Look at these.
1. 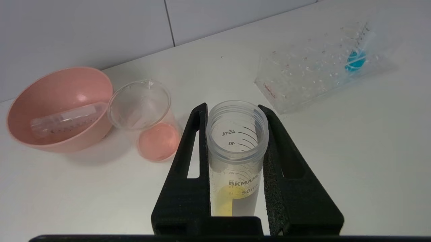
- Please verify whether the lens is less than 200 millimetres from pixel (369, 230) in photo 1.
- No
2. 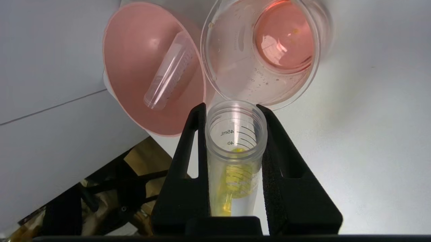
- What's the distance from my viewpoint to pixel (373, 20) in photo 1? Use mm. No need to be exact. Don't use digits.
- Five hundred twenty-three millimetres
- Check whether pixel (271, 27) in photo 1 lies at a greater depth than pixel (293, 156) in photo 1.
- Yes
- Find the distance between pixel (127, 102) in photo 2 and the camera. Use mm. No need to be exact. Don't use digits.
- Two hundred eighty-nine millimetres
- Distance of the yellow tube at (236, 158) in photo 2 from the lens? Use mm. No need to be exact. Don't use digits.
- Ninety-eight millimetres
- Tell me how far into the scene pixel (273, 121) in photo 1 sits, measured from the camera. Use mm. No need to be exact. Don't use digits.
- One hundred nine millimetres
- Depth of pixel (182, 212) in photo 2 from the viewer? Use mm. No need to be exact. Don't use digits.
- Sixty-eight millimetres
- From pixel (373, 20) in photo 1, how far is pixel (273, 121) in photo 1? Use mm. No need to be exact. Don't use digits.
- Five hundred ninety-nine millimetres
